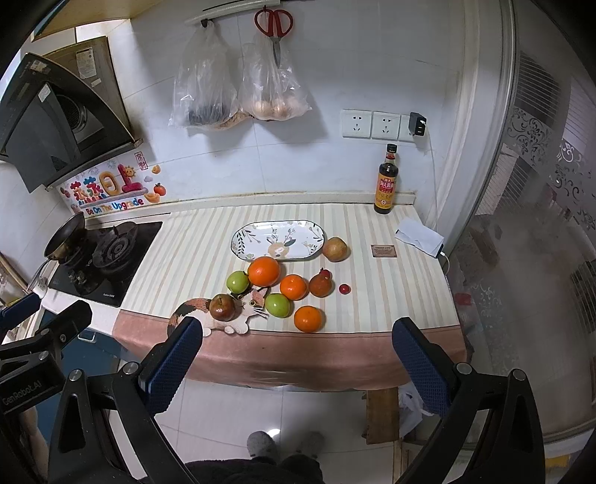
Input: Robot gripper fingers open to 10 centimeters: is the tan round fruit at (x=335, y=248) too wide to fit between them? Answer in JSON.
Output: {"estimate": false}
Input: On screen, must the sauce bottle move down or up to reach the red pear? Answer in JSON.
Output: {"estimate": "down"}
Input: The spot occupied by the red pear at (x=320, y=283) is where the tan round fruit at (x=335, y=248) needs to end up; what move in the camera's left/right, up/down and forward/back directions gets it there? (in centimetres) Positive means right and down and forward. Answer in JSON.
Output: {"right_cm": -4.6, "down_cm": 8.5, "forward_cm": -6.4}
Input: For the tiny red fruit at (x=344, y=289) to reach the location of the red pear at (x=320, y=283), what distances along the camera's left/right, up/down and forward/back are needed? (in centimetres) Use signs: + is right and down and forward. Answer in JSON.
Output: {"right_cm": -6.2, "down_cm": -1.7, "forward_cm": -1.8}
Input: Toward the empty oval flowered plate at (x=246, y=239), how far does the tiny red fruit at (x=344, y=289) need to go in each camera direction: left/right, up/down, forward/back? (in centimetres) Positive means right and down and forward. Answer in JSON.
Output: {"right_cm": -27.7, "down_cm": -13.4, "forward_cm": 15.2}
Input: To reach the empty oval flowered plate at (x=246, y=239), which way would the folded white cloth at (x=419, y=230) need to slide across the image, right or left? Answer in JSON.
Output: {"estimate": "left"}
